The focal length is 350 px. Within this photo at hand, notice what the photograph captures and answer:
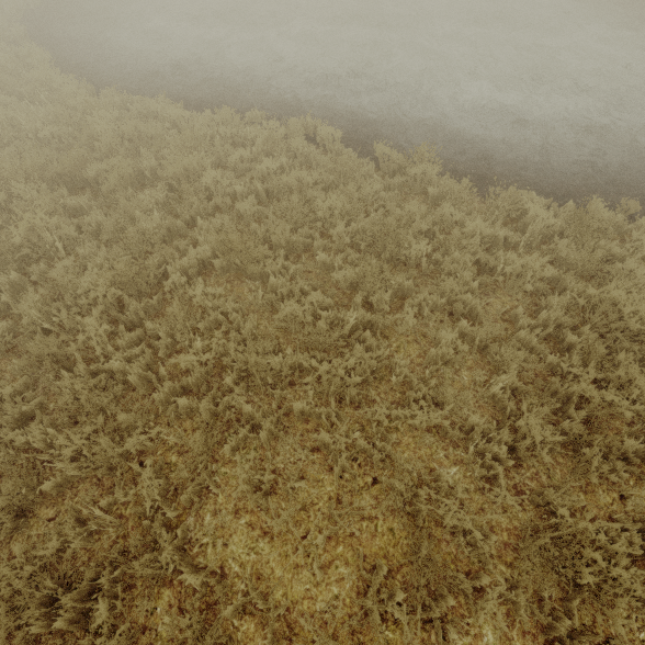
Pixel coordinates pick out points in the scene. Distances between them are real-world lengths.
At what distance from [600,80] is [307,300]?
1127 centimetres

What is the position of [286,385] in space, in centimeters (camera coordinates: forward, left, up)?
(431, 44, -77)

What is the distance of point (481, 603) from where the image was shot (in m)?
3.05

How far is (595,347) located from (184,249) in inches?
226

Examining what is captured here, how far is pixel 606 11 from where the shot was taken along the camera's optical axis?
510 inches

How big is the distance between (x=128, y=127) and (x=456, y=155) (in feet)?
21.8

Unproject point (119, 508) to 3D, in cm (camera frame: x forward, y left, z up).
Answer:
(354, 205, -187)

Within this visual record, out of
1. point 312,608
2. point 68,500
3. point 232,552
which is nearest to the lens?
point 312,608

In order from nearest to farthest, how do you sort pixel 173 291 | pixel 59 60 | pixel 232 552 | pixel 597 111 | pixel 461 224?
pixel 232 552 < pixel 173 291 < pixel 461 224 < pixel 597 111 < pixel 59 60

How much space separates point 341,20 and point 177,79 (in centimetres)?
712

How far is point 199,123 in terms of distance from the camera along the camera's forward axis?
7.17 m

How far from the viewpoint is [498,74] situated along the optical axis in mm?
9896

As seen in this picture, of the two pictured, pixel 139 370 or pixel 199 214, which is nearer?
pixel 139 370

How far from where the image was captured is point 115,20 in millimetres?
12405

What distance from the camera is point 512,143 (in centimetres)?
766

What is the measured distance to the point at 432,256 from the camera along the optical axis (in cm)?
539

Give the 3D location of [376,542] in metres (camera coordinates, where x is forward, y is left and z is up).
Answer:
(3.40, -0.52, -2.10)

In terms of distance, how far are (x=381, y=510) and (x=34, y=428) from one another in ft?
12.2

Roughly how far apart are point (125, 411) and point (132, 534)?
131 cm

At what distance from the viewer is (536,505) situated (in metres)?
3.54

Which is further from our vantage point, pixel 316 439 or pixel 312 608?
pixel 316 439

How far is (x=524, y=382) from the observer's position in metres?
4.36

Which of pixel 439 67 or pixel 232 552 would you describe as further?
pixel 439 67
